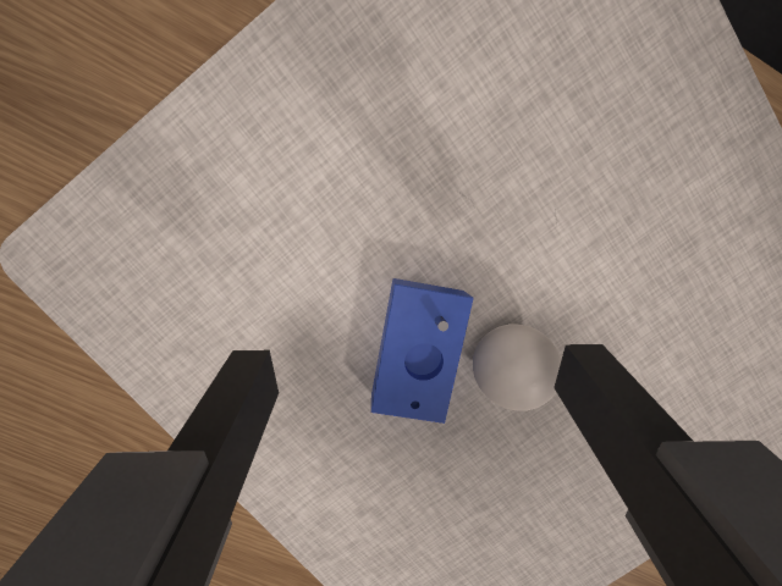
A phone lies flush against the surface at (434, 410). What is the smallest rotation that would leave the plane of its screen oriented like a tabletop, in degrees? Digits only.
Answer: 0
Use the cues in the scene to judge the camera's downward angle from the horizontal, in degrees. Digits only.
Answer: 79
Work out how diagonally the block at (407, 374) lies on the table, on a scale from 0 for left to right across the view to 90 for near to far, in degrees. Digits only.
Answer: 80
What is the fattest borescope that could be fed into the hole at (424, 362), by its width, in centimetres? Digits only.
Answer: 2
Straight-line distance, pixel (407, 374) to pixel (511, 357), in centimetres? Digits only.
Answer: 5
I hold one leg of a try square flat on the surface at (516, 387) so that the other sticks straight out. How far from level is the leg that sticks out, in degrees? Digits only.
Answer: 68
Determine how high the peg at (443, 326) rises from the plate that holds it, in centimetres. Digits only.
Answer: 1
